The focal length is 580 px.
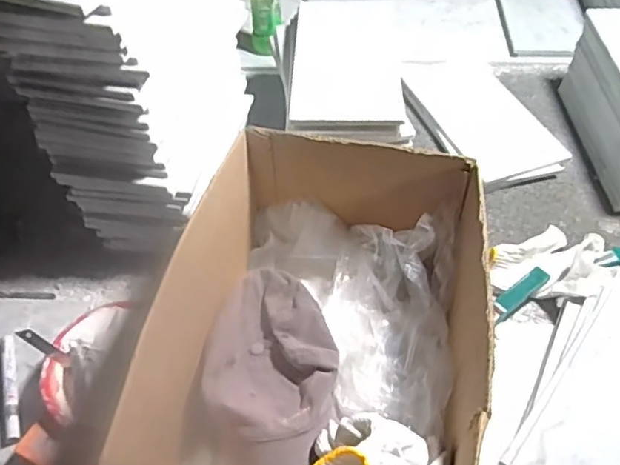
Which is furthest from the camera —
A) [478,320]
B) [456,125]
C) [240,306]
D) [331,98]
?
[456,125]

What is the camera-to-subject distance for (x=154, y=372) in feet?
1.698

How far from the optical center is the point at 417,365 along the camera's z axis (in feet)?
2.121

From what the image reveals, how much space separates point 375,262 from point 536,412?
247 millimetres

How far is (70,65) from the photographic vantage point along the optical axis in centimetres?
64.7

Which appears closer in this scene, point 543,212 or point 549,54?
point 543,212

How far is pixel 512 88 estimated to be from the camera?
1.088 metres

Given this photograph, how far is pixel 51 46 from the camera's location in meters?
0.636

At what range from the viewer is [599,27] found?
97.9cm

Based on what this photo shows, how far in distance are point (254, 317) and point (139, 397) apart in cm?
22.8

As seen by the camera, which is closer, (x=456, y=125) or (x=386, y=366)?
(x=386, y=366)

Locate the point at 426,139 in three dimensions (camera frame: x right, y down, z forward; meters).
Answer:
(0.196, -0.152, 0.997)

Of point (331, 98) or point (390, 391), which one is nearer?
point (390, 391)

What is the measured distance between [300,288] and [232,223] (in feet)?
0.367

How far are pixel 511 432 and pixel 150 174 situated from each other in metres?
0.503

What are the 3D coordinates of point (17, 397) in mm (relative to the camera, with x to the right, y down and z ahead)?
(-344, 197, 679)

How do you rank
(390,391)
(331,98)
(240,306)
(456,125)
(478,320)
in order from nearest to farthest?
1. (478,320)
2. (390,391)
3. (240,306)
4. (331,98)
5. (456,125)

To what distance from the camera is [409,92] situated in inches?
41.76

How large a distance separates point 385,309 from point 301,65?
40.4 cm

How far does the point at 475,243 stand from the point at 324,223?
215mm

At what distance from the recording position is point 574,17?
1.206m

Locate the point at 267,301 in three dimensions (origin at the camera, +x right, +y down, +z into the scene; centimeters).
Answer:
(-5.3, 8.8, 71.7)

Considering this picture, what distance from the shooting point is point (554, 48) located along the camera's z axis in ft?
3.622
